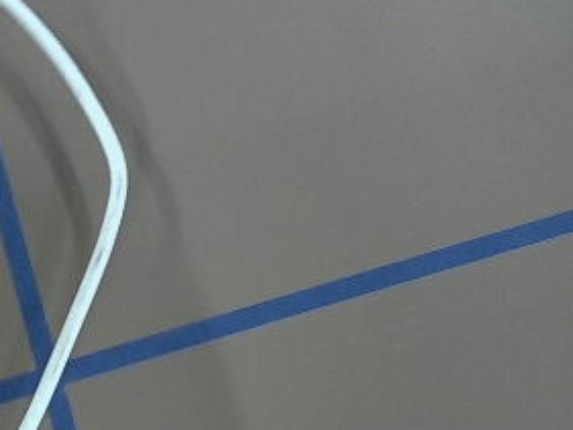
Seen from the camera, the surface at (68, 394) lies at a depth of 41 cm.
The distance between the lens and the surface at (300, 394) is 43 cm.
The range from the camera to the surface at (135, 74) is 44 cm.
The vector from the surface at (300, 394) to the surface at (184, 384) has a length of 5 cm.
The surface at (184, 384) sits 42 cm from the camera.
